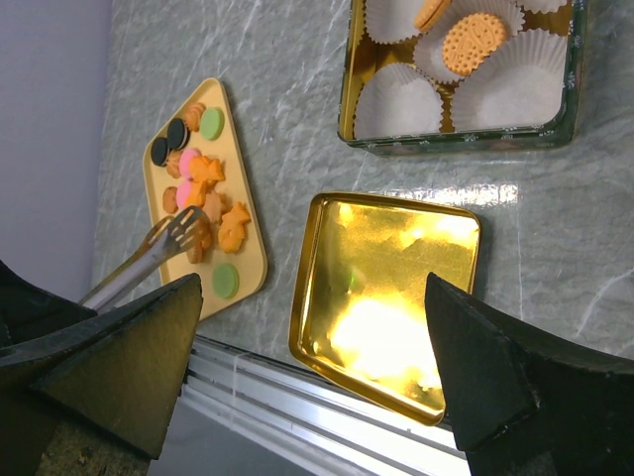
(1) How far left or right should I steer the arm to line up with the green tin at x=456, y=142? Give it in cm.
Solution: Right by 9.9 cm
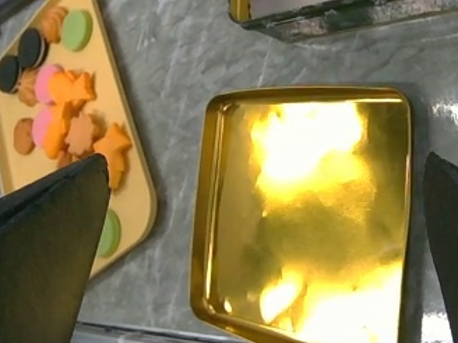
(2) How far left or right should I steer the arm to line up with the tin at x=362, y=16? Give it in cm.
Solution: Right by 5.5 cm
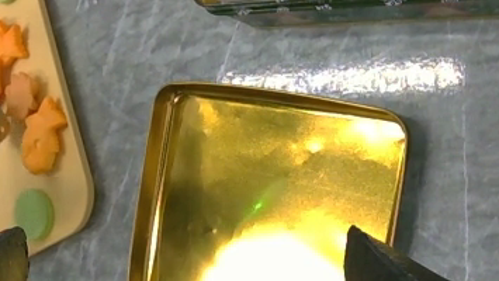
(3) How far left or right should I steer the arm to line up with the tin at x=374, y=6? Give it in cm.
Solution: Right by 8.4 cm
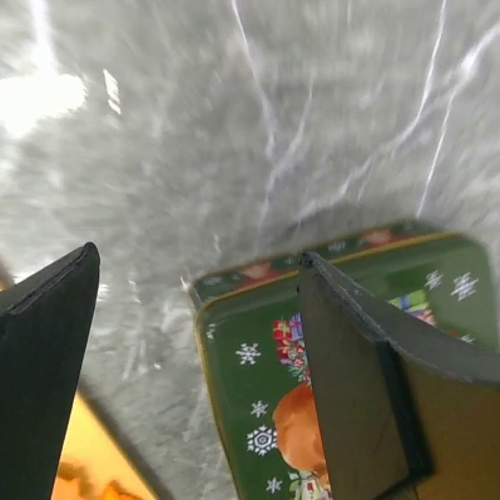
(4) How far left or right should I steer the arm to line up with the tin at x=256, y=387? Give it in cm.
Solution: Right by 2.7 cm
